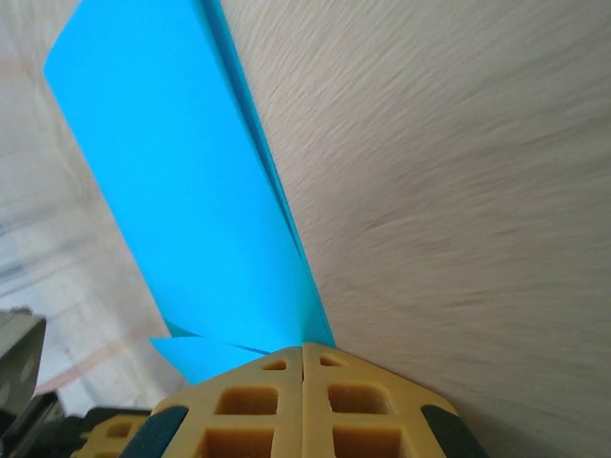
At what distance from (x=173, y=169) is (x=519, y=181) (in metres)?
0.091

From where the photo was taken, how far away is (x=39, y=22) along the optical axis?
127mm

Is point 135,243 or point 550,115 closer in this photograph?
point 550,115

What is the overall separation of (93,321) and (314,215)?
311mm

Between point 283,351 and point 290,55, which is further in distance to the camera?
point 283,351

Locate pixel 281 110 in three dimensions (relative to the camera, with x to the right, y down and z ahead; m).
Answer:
(-0.004, -0.021, 0.067)

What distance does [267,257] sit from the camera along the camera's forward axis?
93mm

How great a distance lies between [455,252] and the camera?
0.055 meters

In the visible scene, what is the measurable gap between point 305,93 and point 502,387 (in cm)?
5.7

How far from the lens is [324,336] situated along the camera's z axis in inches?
3.47

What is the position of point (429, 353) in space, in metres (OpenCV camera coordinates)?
(0.022, 0.022, 0.066)

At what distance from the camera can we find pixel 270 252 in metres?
0.092

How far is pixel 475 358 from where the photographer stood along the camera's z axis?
6.0 cm

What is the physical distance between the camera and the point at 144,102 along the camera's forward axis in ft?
0.340

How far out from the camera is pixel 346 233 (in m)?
0.068

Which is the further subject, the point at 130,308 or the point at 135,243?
the point at 130,308

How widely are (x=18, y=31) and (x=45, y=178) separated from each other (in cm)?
9.6

